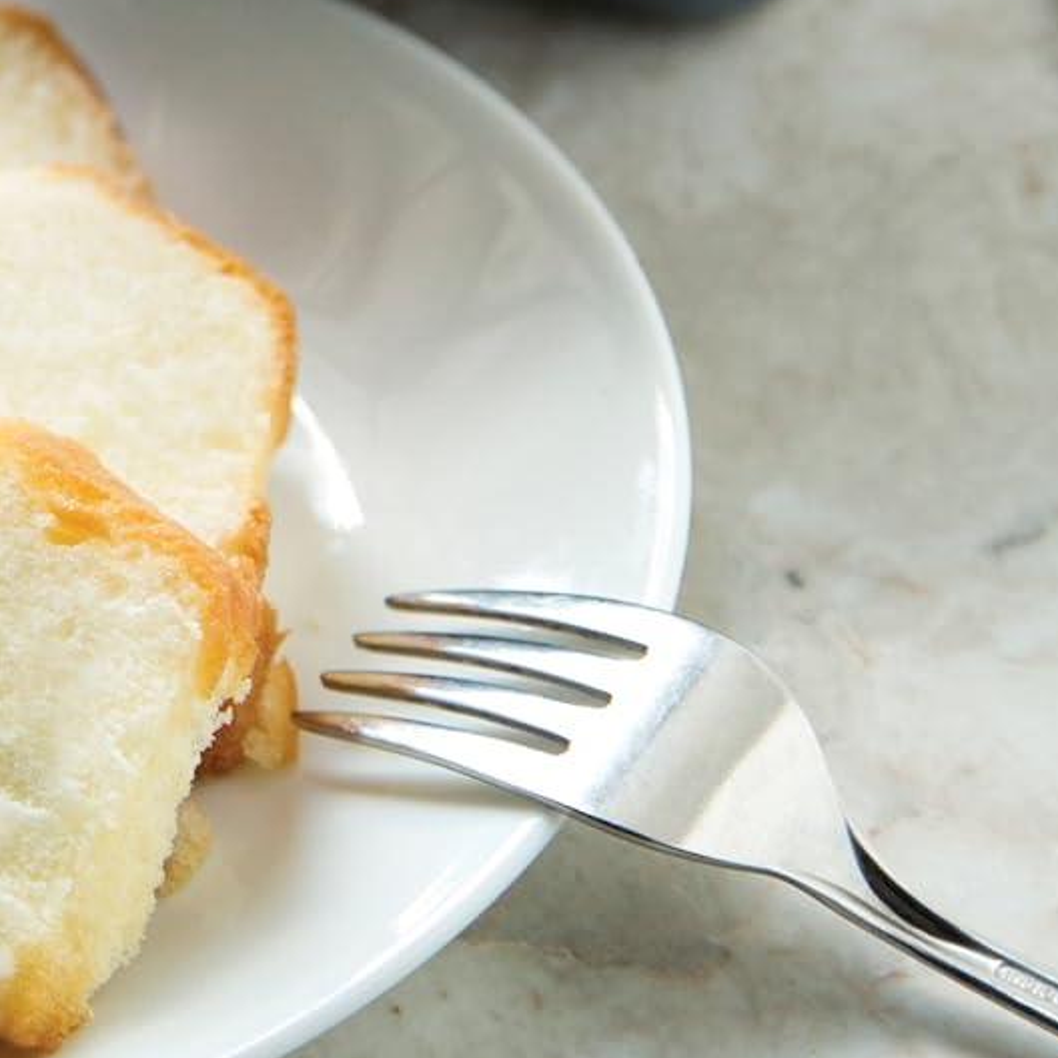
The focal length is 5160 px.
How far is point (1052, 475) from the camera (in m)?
0.622
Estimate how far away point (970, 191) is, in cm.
65.7
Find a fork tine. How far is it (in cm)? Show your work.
Pixel: (443, 748)
Opposite edges: (301, 712), (566, 802)
Apparent size = sqrt((566 - 301)**2 + (802 - 712)**2) = 280 px
Actual size ~ 3.1 cm
Distance from the camera = focal length * actual size / apparent size = 5160 * 3.1 / 280 = 57.1 cm
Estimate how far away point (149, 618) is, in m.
0.558
